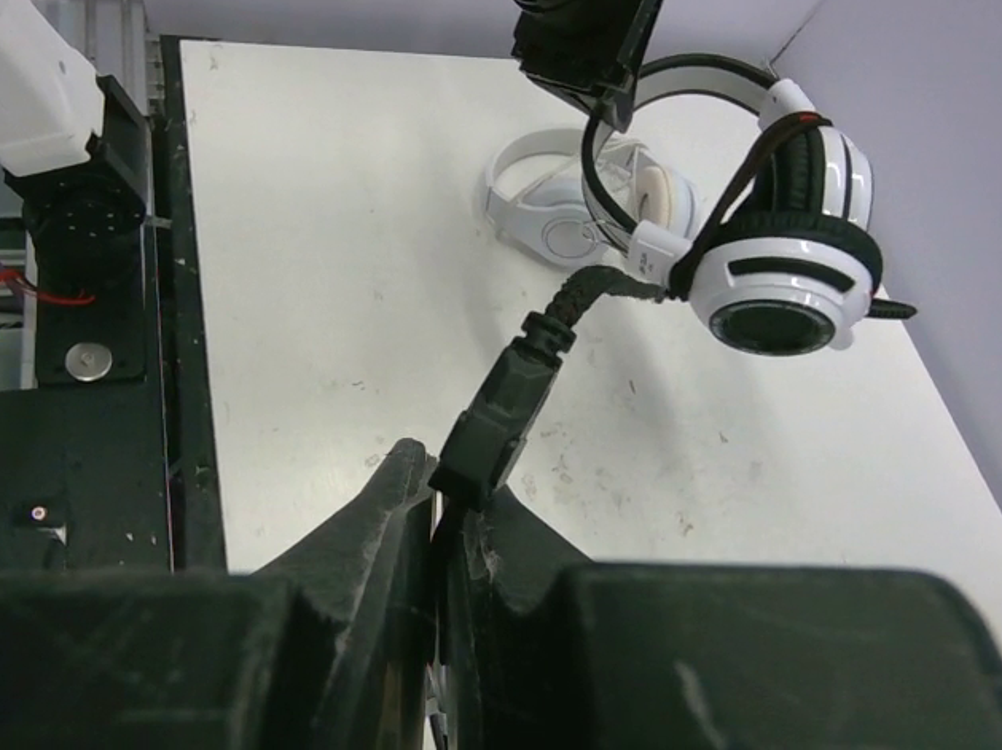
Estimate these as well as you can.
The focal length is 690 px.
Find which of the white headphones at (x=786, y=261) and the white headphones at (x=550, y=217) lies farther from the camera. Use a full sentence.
When the white headphones at (x=786, y=261) and the white headphones at (x=550, y=217) are compared by camera distance, the farther is the white headphones at (x=550, y=217).
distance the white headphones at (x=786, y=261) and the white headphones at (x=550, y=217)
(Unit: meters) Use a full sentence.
The actual distance between the white headphones at (x=786, y=261) and the white headphones at (x=550, y=217) is close to 0.255 meters.
